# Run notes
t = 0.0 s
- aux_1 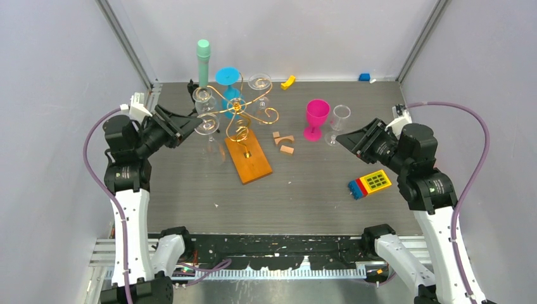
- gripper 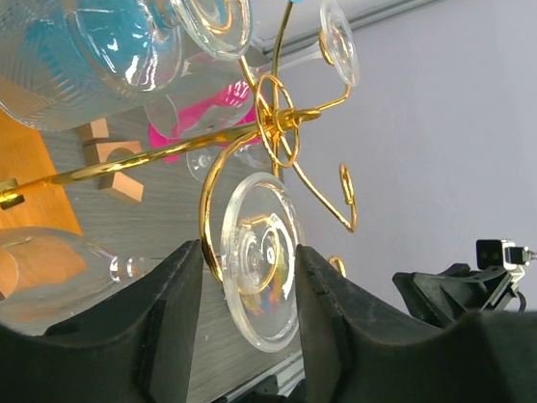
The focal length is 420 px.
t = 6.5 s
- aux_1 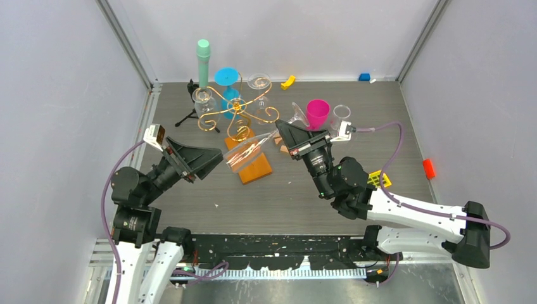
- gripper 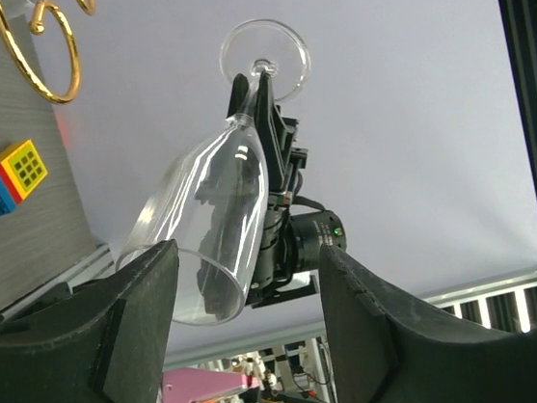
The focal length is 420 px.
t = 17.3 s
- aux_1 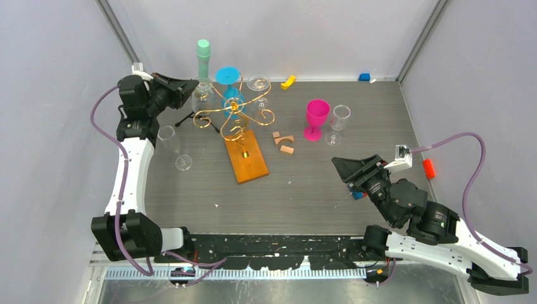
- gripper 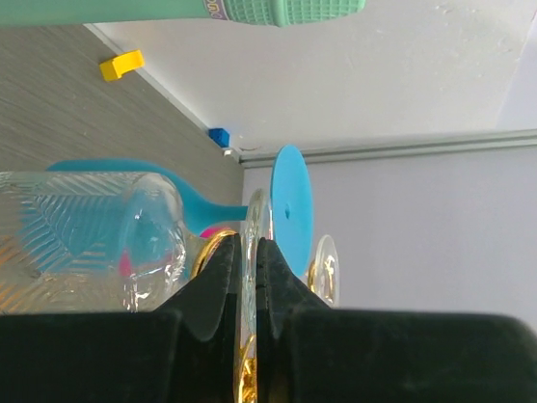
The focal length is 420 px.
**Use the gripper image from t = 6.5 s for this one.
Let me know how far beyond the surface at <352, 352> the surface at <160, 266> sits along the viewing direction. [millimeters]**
21 mm.

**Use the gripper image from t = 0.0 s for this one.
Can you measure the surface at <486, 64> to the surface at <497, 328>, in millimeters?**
963 mm.

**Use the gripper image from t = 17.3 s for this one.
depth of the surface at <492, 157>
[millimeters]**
920 mm.

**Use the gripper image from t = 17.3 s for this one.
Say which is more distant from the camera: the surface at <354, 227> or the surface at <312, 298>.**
The surface at <354, 227>.

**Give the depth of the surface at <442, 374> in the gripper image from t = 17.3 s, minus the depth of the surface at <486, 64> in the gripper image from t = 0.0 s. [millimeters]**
-817 mm.

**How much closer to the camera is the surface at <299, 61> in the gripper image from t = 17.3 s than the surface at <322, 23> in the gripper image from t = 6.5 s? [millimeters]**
157 mm.

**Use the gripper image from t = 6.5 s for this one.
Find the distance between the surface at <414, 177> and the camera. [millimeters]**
881 mm.

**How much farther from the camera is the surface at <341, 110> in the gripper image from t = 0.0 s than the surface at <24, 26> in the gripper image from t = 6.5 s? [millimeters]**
194 mm.

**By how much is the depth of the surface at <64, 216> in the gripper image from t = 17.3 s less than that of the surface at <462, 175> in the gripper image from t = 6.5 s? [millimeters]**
730 mm.

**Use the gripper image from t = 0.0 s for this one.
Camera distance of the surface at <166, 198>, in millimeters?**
624 mm.

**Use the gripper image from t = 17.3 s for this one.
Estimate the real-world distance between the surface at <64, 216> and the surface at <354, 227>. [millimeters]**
875 mm.

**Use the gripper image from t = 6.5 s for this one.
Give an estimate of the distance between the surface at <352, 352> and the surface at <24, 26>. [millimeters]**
937 mm.

